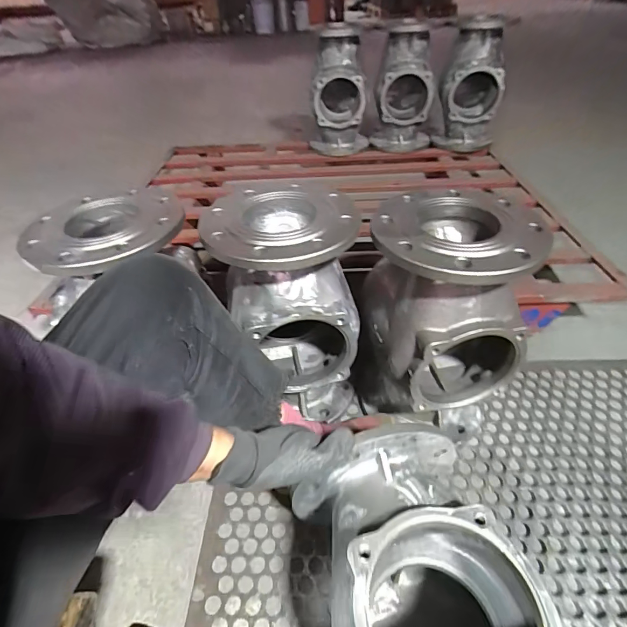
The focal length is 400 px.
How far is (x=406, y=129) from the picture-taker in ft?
4.517

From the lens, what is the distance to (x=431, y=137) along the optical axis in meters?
1.437

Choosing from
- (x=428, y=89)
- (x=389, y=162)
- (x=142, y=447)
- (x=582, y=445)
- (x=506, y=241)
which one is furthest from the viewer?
(x=389, y=162)

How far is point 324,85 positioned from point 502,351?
111.4 centimetres

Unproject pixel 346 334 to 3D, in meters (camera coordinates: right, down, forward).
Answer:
(0.048, 0.030, 0.569)

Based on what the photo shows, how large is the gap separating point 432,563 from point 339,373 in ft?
0.898

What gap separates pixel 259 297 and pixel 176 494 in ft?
1.139

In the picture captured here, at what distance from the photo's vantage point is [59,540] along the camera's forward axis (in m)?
0.302

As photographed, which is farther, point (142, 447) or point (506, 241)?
point (506, 241)

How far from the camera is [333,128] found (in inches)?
55.73

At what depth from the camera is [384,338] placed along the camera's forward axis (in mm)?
560

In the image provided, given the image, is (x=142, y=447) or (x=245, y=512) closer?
(x=142, y=447)

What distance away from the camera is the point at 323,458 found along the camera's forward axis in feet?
1.300

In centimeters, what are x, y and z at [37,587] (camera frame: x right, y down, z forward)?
(-20.4, 20.3, 29.3)

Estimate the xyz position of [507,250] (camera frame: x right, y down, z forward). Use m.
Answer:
(0.219, -0.072, 0.448)

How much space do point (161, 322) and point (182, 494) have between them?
1.258 ft

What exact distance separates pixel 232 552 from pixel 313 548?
0.115 meters

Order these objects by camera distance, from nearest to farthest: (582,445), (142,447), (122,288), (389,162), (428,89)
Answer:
(142,447) < (122,288) < (582,445) < (428,89) < (389,162)

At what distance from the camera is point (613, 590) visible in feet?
1.651

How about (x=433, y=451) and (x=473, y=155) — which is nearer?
(x=433, y=451)

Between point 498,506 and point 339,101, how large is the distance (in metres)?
1.377

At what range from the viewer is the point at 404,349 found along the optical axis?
0.521 m

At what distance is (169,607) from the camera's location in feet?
1.689
